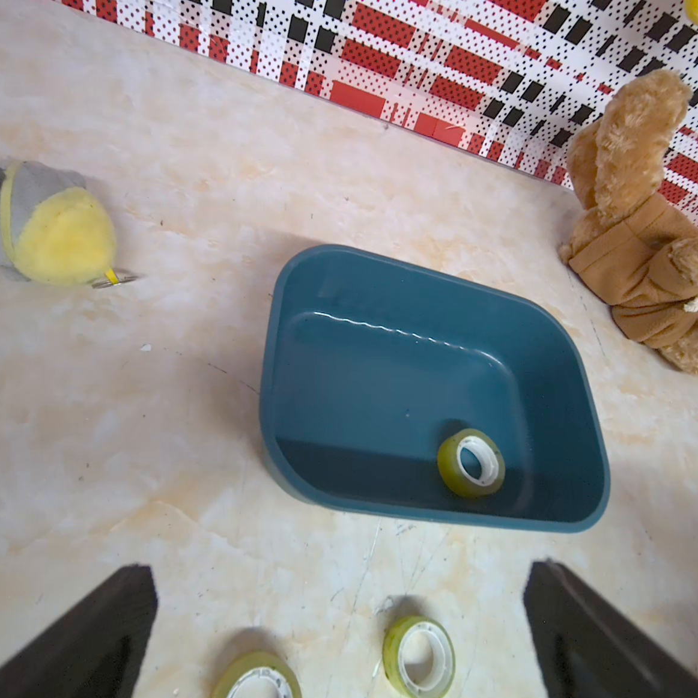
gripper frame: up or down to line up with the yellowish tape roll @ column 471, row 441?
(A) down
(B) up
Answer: A
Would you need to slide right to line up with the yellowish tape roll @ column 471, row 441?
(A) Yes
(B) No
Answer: A
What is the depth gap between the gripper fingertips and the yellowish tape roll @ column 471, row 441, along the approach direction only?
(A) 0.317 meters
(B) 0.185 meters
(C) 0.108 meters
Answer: B
